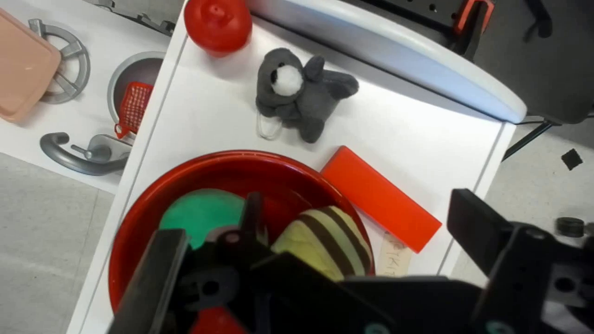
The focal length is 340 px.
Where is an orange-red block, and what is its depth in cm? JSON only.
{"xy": [383, 200], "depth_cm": 24.5}
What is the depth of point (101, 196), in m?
1.064
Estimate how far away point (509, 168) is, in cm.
113.5
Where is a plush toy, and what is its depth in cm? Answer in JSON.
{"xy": [320, 99], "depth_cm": 22.1}
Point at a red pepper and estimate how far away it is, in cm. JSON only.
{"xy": [218, 25], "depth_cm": 19.6}
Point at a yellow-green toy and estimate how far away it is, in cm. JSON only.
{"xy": [325, 241], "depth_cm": 17.8}
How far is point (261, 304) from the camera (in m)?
0.096
